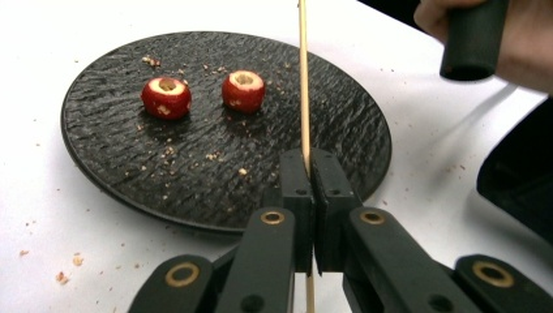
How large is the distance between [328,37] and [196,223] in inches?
12.64

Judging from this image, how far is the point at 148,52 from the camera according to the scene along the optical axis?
0.220 metres

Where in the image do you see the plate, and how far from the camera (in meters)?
(197, 171), 0.155 meters

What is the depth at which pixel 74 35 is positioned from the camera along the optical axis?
0.829 ft

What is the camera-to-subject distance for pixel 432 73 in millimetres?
345

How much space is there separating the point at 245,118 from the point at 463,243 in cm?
16.0

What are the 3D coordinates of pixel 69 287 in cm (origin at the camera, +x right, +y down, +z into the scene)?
(-8.5, 5.4, 11.5)

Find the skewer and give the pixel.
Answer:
[303, 78]

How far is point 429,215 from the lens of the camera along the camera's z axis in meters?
0.181

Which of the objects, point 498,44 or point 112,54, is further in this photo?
point 112,54

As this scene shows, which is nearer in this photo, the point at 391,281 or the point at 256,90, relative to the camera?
the point at 391,281

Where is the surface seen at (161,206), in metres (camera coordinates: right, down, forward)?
(-0.051, 0.022, 0.125)

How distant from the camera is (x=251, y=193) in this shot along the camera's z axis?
149 mm

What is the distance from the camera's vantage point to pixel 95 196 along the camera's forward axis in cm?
14.6

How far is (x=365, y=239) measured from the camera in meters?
0.062

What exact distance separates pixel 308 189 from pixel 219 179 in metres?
0.085

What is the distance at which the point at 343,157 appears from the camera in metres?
0.183

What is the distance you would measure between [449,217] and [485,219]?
2.7 cm

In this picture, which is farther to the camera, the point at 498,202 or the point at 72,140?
the point at 498,202
